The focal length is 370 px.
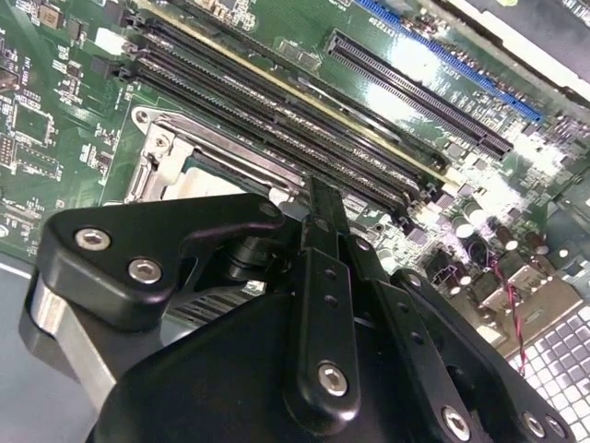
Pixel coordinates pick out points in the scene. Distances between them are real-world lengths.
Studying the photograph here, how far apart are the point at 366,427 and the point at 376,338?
0.086 feet

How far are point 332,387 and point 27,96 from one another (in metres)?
0.184

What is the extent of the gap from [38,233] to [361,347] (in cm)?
20.2

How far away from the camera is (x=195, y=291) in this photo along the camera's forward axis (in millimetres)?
99

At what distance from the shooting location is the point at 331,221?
134 mm

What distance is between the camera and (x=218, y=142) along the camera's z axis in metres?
0.169

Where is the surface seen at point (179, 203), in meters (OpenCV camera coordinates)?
(-0.030, -0.004, 0.094)

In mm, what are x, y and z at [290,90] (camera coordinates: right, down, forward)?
(-1, -54, 154)

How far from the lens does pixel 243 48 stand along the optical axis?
0.144m

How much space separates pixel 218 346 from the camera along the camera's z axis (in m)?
0.067

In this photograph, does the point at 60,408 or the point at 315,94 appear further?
the point at 60,408

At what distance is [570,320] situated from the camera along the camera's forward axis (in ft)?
0.546

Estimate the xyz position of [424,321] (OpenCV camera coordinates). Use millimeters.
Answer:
(38, 29, 105)

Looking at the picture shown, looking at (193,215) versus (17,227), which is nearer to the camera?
(193,215)

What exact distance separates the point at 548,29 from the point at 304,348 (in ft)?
0.284

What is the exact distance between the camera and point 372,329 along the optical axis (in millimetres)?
92

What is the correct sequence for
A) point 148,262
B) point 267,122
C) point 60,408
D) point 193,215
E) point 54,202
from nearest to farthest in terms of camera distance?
point 148,262 → point 193,215 → point 267,122 → point 54,202 → point 60,408

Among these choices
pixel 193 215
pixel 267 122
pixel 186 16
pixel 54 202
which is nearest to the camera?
pixel 193 215

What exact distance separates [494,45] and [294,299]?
0.244 ft

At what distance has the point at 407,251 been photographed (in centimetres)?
19.9

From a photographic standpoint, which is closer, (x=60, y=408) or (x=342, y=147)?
(x=342, y=147)

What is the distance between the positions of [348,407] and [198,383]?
25mm

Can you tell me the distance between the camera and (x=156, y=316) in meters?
0.070
